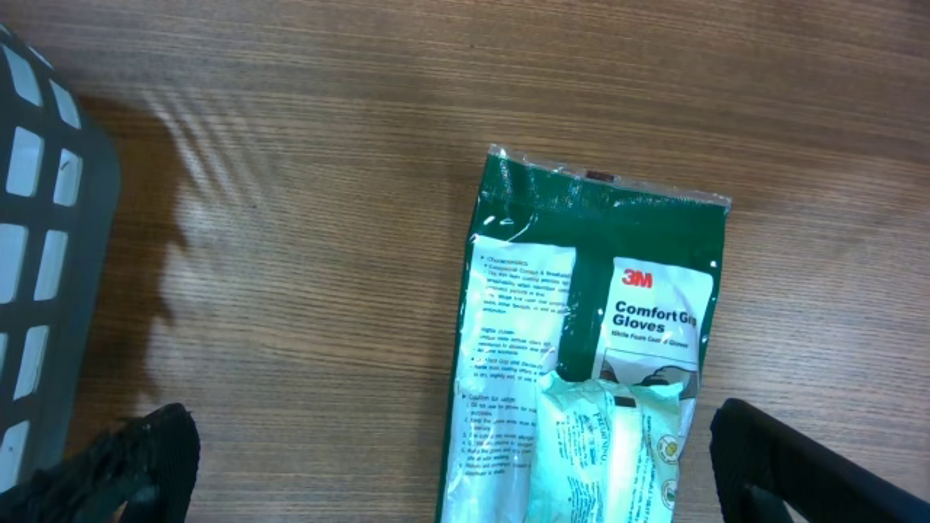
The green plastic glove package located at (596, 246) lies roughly 0.159 m from the fingertips.
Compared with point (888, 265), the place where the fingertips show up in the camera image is lower.
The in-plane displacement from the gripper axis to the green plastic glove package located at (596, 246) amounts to 0.065 m to the right and 0.024 m down.
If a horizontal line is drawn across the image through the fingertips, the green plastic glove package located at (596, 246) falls above it.
